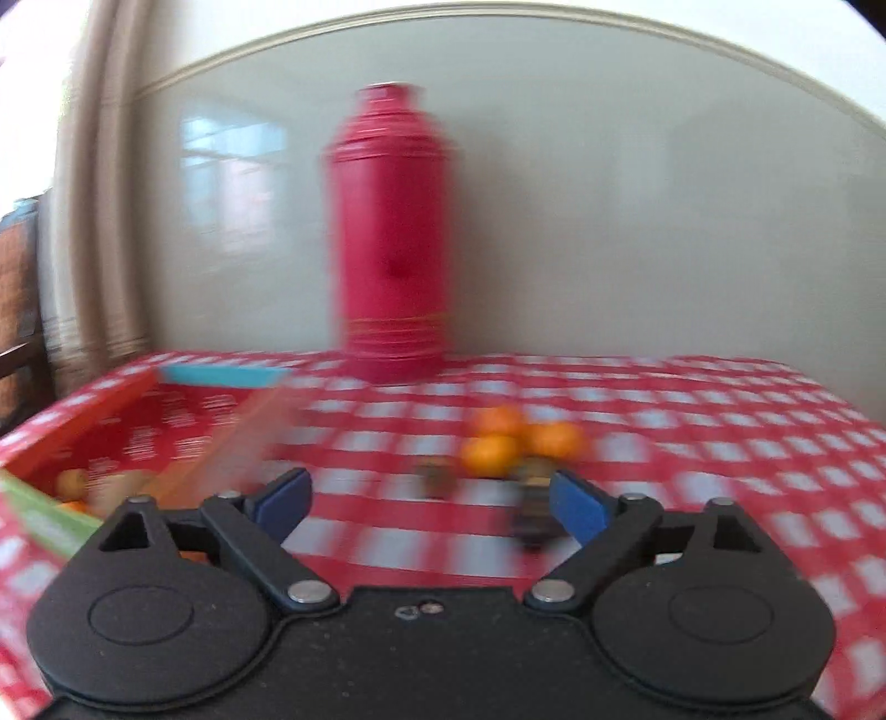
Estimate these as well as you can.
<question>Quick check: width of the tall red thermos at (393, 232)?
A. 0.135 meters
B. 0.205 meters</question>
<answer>A</answer>
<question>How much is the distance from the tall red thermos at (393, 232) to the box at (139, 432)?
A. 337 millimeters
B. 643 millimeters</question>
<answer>A</answer>
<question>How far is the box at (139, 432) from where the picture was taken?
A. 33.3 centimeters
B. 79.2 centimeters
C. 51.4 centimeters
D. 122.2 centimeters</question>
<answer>A</answer>
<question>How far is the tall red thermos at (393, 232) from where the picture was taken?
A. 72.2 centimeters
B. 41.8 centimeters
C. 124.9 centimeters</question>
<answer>B</answer>
